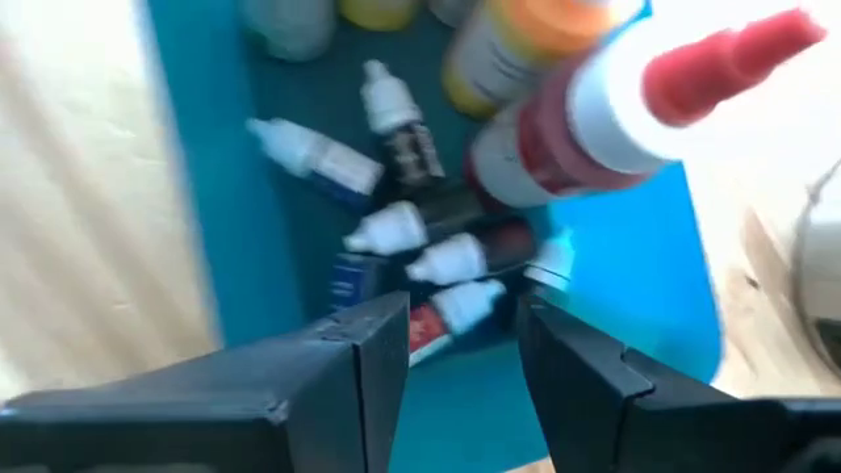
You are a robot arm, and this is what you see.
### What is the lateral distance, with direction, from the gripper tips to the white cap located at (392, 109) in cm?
Left: 2 cm.

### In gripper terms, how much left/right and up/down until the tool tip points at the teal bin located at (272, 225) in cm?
Left: 7 cm, up: 0 cm.

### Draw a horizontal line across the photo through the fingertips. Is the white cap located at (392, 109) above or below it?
Above.

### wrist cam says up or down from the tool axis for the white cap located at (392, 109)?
Up.

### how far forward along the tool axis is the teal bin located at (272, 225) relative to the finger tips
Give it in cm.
5 cm.

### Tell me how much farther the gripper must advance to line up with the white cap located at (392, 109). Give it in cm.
6 cm.

